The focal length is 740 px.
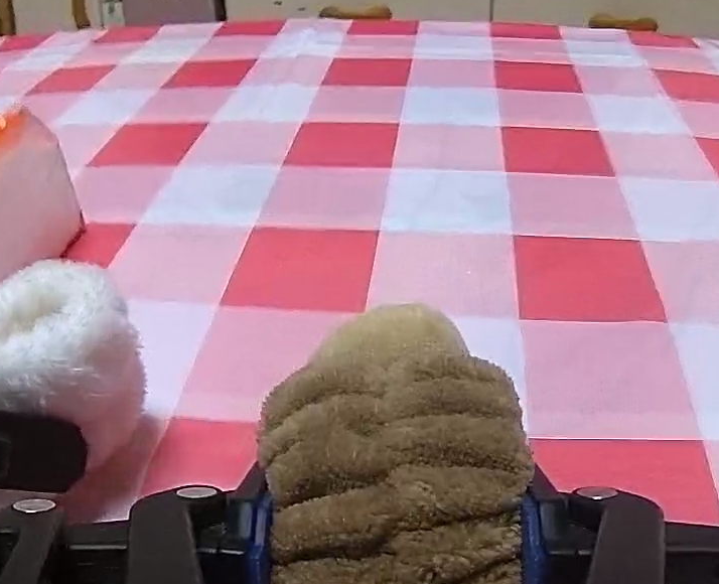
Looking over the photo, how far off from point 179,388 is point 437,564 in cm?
12.9

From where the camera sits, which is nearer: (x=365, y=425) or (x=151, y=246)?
(x=365, y=425)

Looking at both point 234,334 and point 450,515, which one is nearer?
point 450,515

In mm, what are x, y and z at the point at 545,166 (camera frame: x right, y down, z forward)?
(81, -55, 318)

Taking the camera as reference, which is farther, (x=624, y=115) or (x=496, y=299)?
(x=624, y=115)

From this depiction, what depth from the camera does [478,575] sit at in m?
0.104

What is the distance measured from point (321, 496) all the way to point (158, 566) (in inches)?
1.57

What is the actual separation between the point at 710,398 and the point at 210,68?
35.6 cm

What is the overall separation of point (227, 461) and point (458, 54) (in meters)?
0.332

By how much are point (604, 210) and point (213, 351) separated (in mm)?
161

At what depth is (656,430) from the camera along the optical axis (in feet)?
0.626

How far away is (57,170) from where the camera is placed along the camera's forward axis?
0.273 m

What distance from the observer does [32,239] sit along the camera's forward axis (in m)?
0.261

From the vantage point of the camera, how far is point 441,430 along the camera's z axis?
11.5 centimetres

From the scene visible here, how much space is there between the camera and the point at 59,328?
162mm

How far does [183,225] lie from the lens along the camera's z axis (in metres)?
0.289

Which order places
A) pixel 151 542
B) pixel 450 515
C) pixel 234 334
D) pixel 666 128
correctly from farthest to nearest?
pixel 666 128 > pixel 234 334 > pixel 450 515 > pixel 151 542

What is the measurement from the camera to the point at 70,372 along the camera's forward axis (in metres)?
0.160

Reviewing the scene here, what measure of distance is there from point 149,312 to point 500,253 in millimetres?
124

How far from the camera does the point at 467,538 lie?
0.106 meters

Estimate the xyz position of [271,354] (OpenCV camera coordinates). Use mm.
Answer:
(-27, 19, 225)

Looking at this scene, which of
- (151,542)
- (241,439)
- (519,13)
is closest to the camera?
(151,542)

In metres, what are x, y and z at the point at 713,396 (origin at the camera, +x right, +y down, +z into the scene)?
(0.102, 0.031, 0.198)
